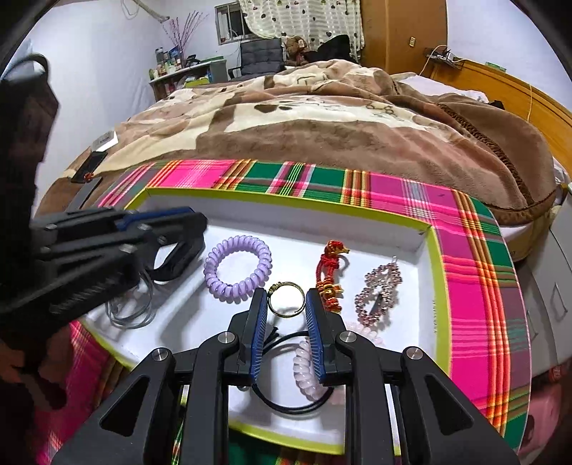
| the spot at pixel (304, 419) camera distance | 94mm |
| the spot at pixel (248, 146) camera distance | 443mm |
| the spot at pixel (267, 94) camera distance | 739mm |
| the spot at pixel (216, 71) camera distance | 1678mm |
